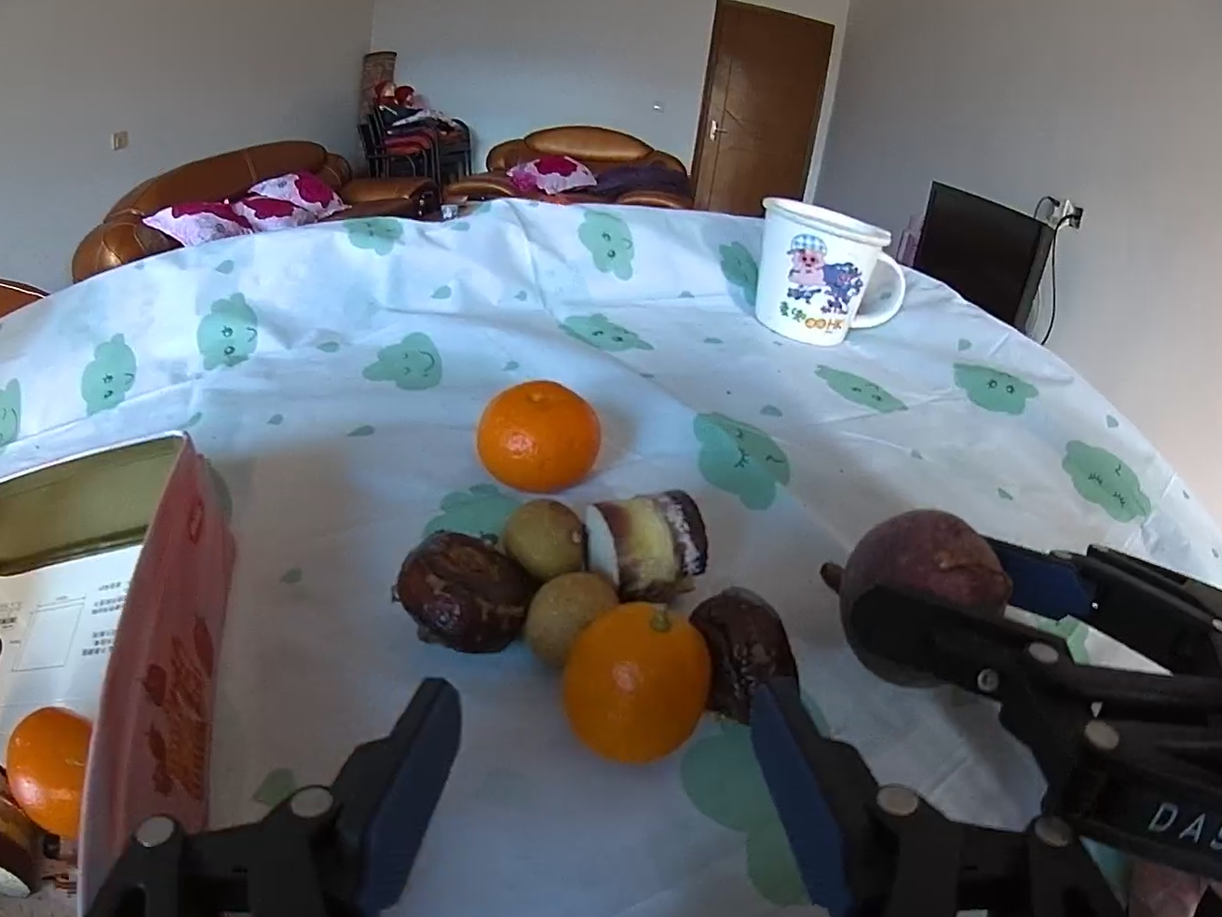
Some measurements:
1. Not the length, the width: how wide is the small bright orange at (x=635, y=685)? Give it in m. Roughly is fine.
around 0.03 metres
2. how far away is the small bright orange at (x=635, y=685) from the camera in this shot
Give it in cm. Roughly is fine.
around 12 centimetres
